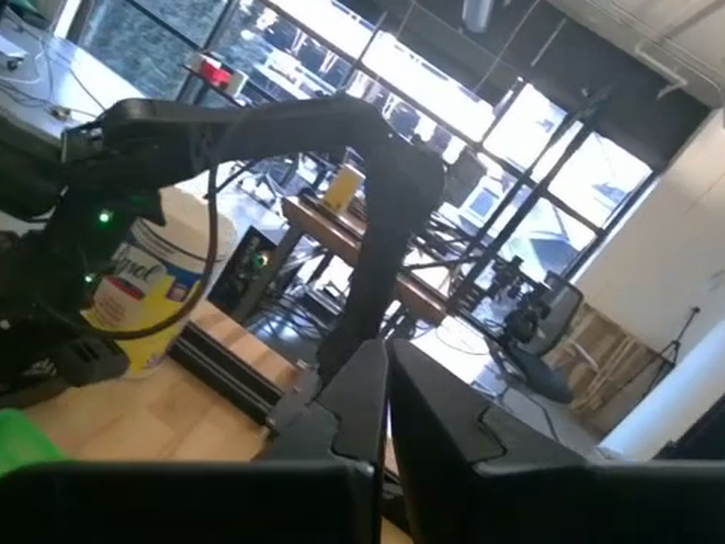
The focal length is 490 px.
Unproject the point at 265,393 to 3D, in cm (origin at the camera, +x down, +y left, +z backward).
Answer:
(17.1, 13.7, -68.1)

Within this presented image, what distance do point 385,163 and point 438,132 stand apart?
162.54 inches

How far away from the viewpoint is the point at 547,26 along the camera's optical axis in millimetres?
4161

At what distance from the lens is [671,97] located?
412.5 centimetres

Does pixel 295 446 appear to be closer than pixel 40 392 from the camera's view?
Yes

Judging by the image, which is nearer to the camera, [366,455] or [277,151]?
[366,455]

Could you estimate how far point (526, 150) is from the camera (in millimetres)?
4366

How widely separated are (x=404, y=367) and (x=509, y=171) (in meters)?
4.557

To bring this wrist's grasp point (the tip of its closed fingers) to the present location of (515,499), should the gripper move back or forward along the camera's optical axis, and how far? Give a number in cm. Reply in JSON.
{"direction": "back", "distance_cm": 6.3}

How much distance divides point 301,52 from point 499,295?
3.039m

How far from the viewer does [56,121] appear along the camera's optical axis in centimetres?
332.4

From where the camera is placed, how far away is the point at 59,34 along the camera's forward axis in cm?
452.9

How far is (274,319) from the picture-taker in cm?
269.9

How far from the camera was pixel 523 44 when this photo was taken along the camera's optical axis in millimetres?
4211

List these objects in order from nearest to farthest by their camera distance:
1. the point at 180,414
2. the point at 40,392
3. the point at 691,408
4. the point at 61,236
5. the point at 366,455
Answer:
the point at 366,455 → the point at 61,236 → the point at 40,392 → the point at 180,414 → the point at 691,408

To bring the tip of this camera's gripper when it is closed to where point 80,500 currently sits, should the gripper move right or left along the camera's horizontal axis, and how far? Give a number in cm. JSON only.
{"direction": "left", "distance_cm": 2.7}

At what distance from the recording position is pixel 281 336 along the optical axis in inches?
103.10

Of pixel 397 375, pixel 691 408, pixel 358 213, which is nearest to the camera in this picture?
pixel 397 375

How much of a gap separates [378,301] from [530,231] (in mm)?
4241

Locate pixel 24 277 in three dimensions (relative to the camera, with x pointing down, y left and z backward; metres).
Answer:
(0.004, 0.257, -0.362)

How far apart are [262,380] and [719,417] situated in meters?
0.563

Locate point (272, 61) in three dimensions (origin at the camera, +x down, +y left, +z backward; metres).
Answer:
(-1.931, 0.827, -4.464)

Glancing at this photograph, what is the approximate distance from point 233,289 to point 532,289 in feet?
5.099

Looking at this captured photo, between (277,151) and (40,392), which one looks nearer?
(277,151)

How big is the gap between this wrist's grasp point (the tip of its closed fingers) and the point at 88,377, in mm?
354

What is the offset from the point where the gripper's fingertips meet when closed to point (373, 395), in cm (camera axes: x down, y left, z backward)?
(-0.1, 0.5, 3.3)

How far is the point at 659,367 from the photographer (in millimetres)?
4370
